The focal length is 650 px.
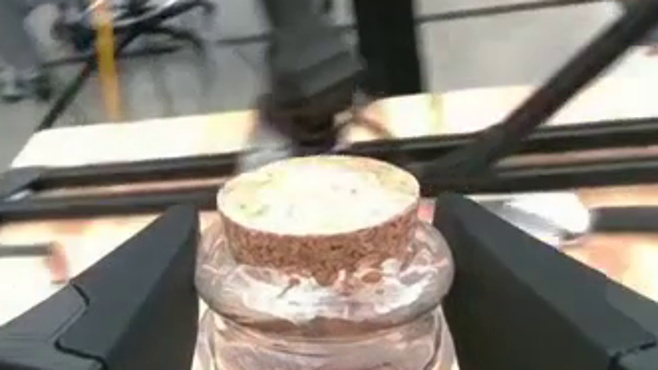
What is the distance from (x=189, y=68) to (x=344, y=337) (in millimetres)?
2668

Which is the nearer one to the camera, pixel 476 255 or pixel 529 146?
pixel 476 255

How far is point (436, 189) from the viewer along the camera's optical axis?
620 mm

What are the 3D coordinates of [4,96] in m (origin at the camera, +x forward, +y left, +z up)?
(2.700, 1.442, 0.389)

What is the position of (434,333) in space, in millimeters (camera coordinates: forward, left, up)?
(92, -14, -20)

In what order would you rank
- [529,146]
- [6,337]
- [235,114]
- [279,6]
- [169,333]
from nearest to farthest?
1. [6,337]
2. [169,333]
3. [279,6]
4. [529,146]
5. [235,114]

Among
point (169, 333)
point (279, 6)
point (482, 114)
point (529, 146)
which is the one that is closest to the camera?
point (169, 333)

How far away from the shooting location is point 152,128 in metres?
0.79

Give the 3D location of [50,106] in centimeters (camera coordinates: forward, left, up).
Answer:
(257.8, 117.0, 32.7)

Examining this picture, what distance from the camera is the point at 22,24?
2.49 metres

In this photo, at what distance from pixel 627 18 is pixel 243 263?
503 millimetres

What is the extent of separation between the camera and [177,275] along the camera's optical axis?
0.08m

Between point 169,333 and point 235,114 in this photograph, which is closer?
point 169,333

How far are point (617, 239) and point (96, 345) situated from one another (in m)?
0.56

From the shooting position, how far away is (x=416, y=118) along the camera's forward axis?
2.389 ft

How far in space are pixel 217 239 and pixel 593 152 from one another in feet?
1.95

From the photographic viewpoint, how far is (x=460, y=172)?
23.98 inches

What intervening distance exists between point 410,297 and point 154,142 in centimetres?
71.6

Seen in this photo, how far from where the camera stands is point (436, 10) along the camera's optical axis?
105.90 inches

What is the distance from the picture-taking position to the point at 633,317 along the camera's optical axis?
7.0 centimetres

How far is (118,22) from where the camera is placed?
8.987ft

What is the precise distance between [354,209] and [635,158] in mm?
584

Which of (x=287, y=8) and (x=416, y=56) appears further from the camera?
(x=416, y=56)
